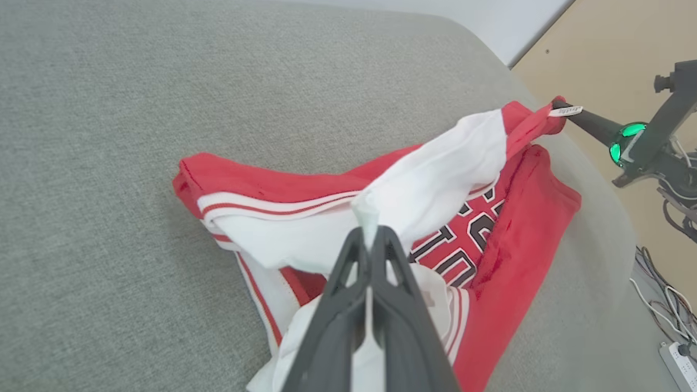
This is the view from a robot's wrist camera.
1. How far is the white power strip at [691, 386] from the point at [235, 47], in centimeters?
149.5 cm
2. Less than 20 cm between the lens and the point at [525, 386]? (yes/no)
no
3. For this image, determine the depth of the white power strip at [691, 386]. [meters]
1.000 m
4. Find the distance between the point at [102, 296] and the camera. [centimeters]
17.9 cm
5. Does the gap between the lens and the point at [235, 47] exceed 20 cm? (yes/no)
yes
